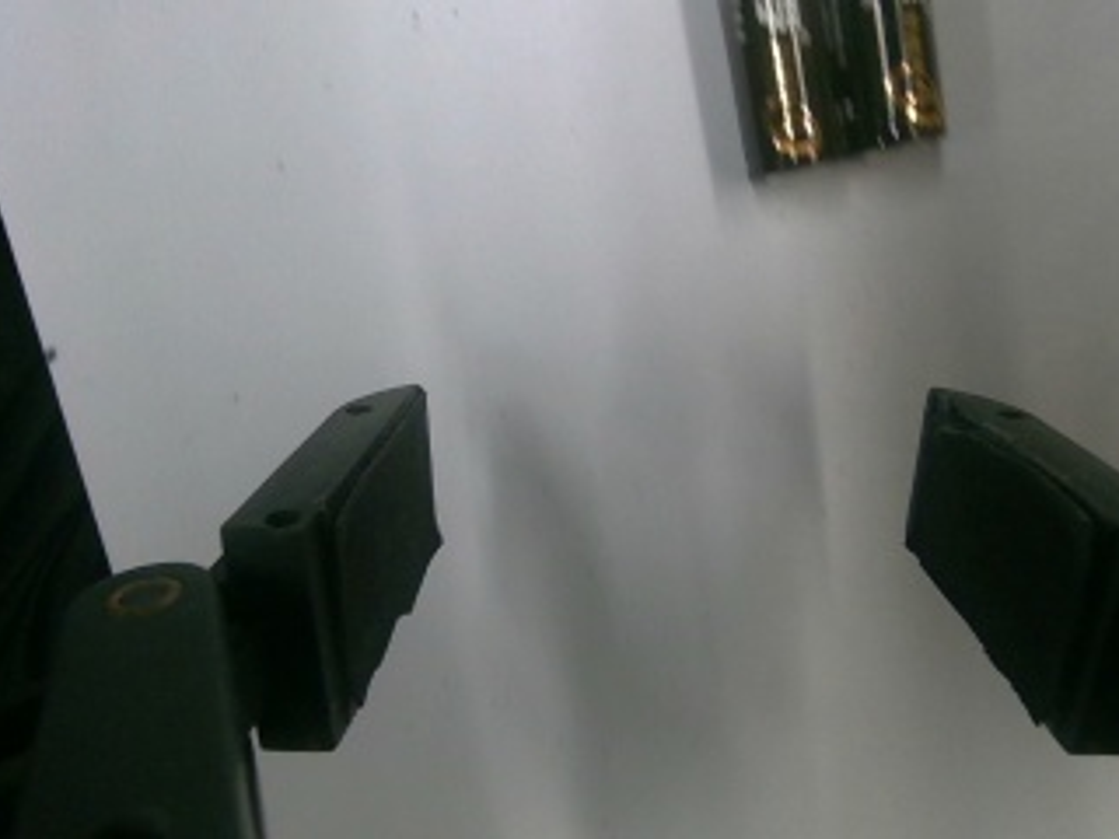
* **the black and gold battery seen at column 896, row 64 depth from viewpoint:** 10 cm
